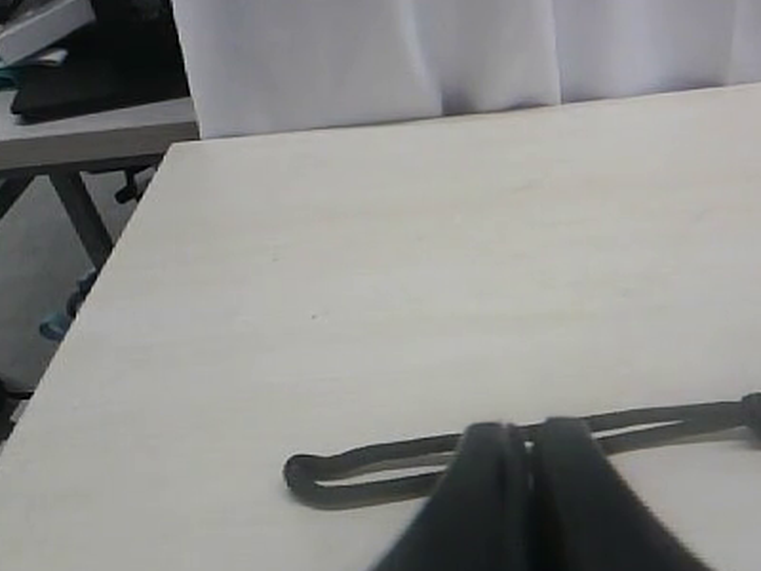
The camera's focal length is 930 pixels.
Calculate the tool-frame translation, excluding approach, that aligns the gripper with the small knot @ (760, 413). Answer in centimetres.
Move 9.6cm to the right and 11.5cm down.
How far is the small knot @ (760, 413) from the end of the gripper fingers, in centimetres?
I estimate 28.4cm.
